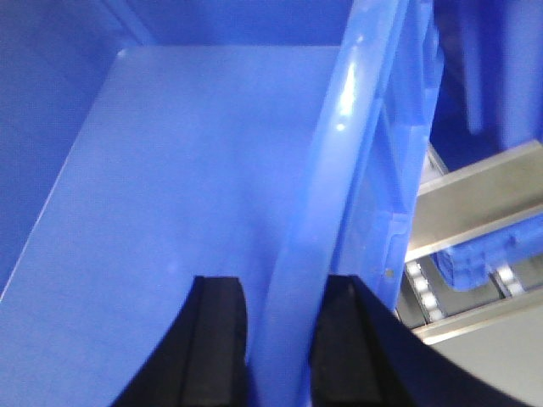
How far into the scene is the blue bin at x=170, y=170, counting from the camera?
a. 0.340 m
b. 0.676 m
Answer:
a
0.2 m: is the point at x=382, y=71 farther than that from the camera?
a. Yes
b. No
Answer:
b
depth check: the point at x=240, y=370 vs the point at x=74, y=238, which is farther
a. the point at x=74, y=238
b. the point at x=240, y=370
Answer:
a
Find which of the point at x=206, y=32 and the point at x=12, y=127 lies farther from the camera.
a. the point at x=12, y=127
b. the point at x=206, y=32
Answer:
b
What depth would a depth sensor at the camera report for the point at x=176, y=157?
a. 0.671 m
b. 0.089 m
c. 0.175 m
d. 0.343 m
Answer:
d
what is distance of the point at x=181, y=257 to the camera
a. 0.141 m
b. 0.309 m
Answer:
b
